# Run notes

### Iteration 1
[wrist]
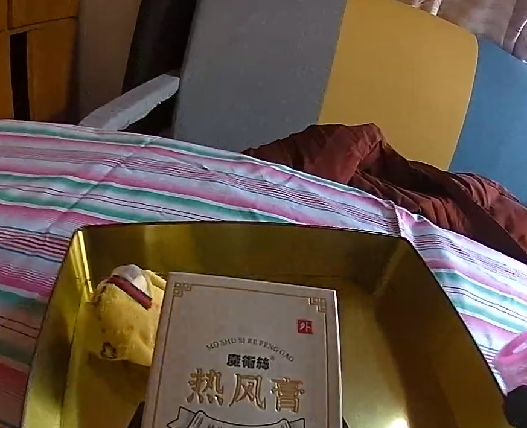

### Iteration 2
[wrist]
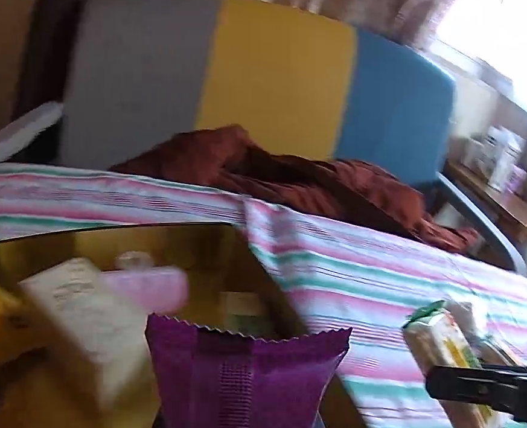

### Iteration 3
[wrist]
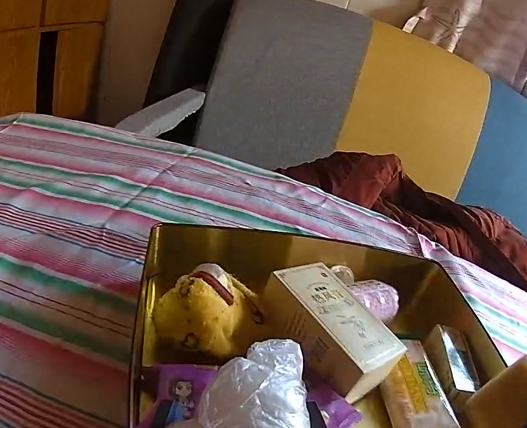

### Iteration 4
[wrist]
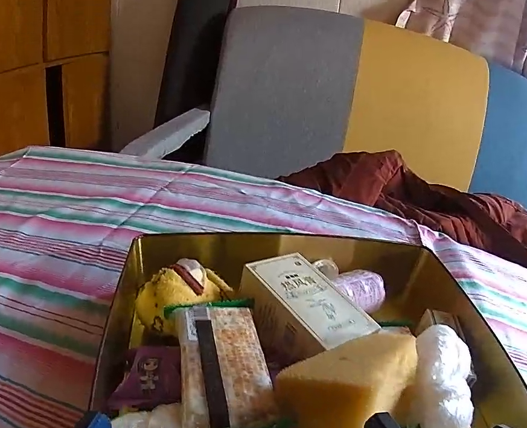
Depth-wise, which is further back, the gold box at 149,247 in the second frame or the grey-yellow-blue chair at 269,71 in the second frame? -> grey-yellow-blue chair
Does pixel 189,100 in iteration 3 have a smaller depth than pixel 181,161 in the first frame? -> No.
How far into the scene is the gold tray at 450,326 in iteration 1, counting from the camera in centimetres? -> 24.6
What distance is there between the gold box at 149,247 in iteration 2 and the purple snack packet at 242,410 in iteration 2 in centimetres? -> 25.7
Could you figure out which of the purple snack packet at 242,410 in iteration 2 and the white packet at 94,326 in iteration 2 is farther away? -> white packet
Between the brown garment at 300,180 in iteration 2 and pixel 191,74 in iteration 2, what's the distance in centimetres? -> 48.9
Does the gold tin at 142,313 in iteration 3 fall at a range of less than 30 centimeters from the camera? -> Yes.
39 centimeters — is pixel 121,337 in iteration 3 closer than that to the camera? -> Yes.
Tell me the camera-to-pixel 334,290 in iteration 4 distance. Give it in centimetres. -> 26.0
